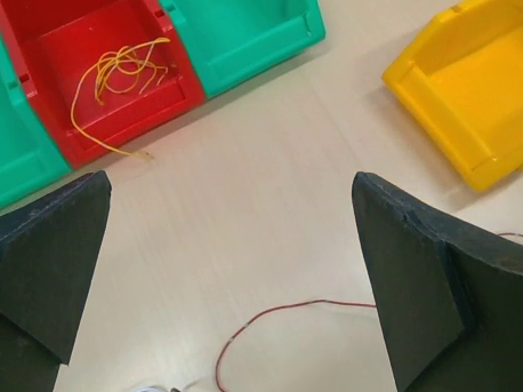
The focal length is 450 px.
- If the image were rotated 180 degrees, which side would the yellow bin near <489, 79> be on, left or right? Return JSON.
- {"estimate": "left"}
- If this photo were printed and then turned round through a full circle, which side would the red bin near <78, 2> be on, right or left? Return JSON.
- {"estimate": "left"}
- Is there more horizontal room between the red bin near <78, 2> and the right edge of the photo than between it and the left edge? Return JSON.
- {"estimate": "yes"}
